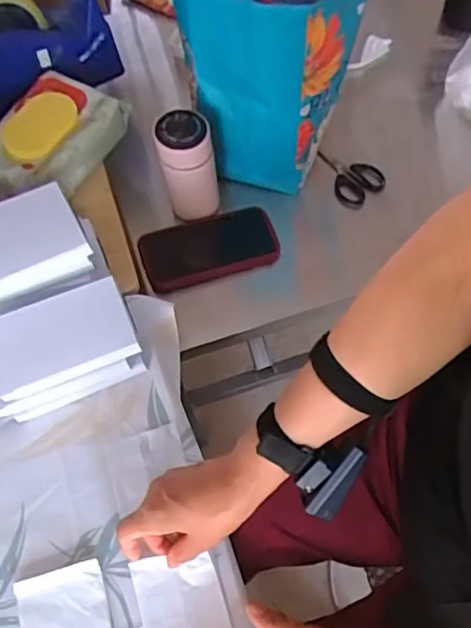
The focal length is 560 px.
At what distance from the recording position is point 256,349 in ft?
2.980

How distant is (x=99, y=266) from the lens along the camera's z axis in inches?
25.45

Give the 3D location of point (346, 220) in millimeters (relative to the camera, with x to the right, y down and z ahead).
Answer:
(158, -121, 797)

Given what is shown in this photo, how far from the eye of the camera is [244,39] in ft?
2.103

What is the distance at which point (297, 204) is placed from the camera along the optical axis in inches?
32.31

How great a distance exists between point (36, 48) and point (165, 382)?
45.1cm

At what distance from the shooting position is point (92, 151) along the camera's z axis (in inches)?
29.39

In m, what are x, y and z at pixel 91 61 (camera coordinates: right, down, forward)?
(-0.178, -0.314, 0.827)

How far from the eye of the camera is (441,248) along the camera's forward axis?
1.208 ft

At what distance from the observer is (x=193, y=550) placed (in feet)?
1.543

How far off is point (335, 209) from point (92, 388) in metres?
0.415

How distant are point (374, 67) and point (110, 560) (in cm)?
81.8

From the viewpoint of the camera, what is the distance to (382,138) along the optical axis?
840 millimetres

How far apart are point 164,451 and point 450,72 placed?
68.9cm

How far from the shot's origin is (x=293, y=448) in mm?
422

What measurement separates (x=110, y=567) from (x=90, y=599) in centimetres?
3.2

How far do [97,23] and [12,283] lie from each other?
383 millimetres

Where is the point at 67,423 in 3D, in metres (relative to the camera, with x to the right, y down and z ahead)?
(-0.173, 0.122, 0.603)
